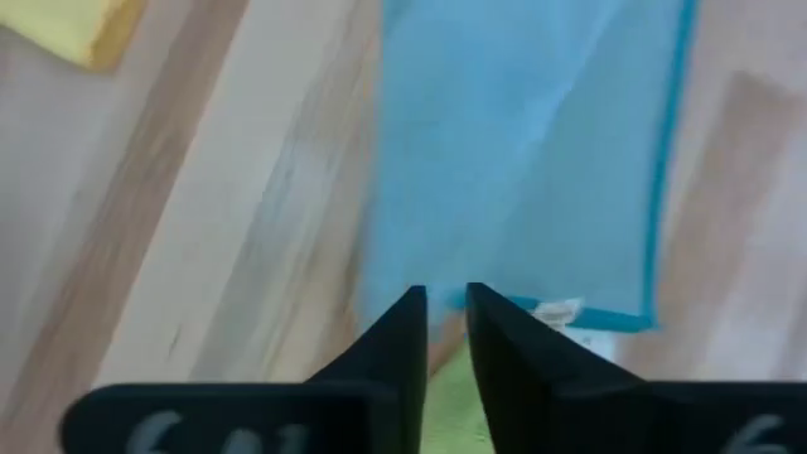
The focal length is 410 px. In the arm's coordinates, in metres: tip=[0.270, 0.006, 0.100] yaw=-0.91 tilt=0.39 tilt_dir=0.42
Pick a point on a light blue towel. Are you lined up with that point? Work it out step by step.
Light blue towel: at (527, 96)
Where the gripper would land: (407, 273)
Error right in the image: about 0.066 m
Error up in the image: about 0.097 m
Image right, in the arm's axes = (cos(yaw), sin(yaw)) = (cos(-0.91), sin(-0.91)) = (0.614, -0.790)
Image up, in the arm's axes = (-sin(yaw), cos(yaw)) = (0.790, 0.614)
Move = error right * image right + error up * image up = 0.066 * (0.614, -0.790) + 0.097 * (0.790, 0.614) = (0.117, 0.007) m
New position = tip + move = (0.270, 0.006) + (0.117, 0.007) = (0.387, 0.013) m
Length of the move = sqrt(0.117^2 + 0.007^2) = 0.117 m
Lined up (within 0.02 m)? 0.117 >= 0.02, so no
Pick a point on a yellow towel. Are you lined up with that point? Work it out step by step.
Yellow towel: at (82, 29)
Where the gripper would land: (407, 273)
Error right in the image: about -0.160 m
Error up in the image: about 0.122 m
Image right, in the arm's axes = (cos(yaw), sin(yaw)) = (cos(-0.91), sin(-0.91)) = (0.614, -0.790)
Image up, in the arm's axes = (-sin(yaw), cos(yaw)) = (0.790, 0.614)
Move = error right * image right + error up * image up = -0.160 * (0.614, -0.790) + 0.122 * (0.790, 0.614) = (-0.002, 0.201) m
New position = tip + move = (0.270, 0.006) + (-0.002, 0.201) = (0.268, 0.207) m
Length of the move = sqrt((-0.002)^2 + 0.201^2) = 0.201 m
Lined up (within 0.02 m)? 0.201 >= 0.02, so no
